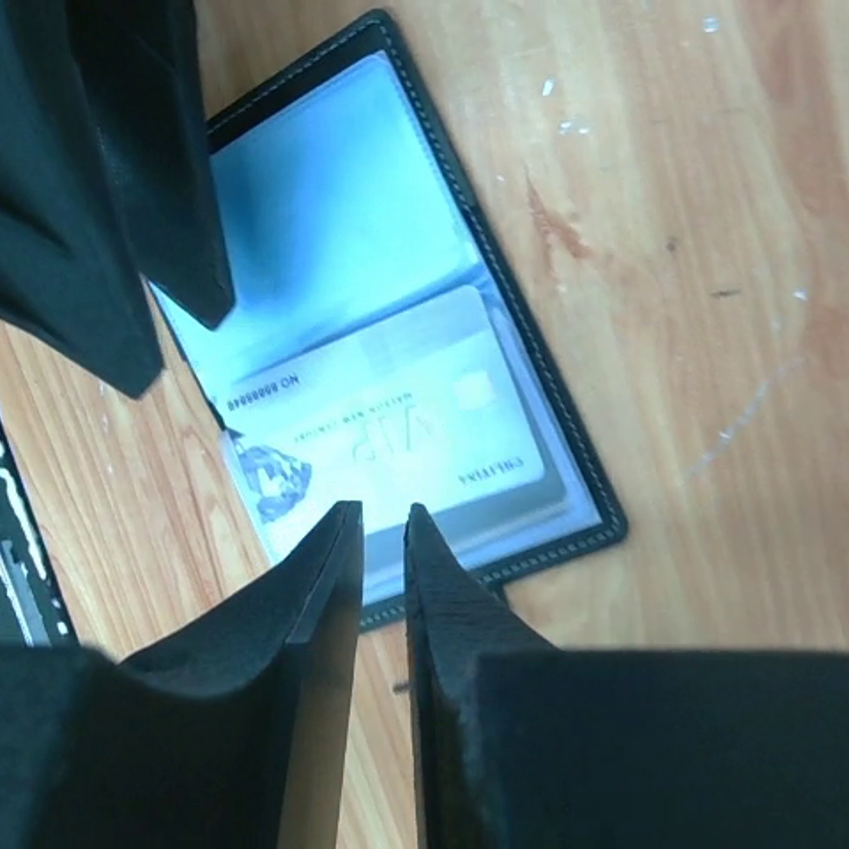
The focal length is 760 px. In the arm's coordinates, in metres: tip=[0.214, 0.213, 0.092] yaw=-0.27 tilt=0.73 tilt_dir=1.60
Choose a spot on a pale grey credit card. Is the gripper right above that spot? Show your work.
Pale grey credit card: at (386, 420)
Going straight down, the gripper lands at: (445, 454)
Error right in the picture ~ -0.017 m
Error up in the picture ~ 0.008 m
Picture right, in the arm's axes = (cos(yaw), sin(yaw)) = (cos(-0.27), sin(-0.27)) = (0.964, -0.267)
Picture up, in the arm's axes = (-sin(yaw), cos(yaw)) = (0.267, 0.964)
Move = error right * picture right + error up * picture up = -0.017 * (0.964, -0.267) + 0.008 * (0.267, 0.964) = (-0.014, 0.012) m
New position = tip + move = (0.214, 0.213) + (-0.014, 0.012) = (0.200, 0.225) m
Distance to move = sqrt((-0.014)**2 + 0.012**2) = 0.018 m
Lined up (within 0.02 m)? 0.018 < 0.02, so yes
